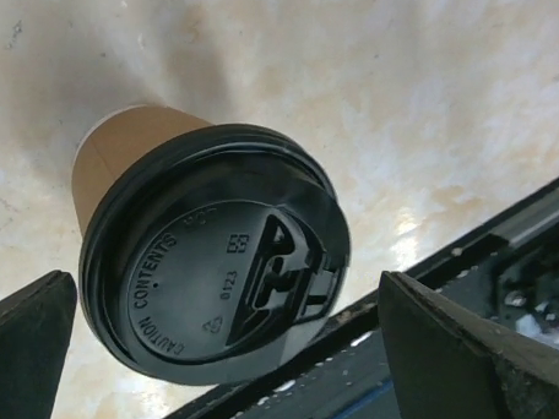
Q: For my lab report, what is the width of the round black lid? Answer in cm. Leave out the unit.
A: 8.4
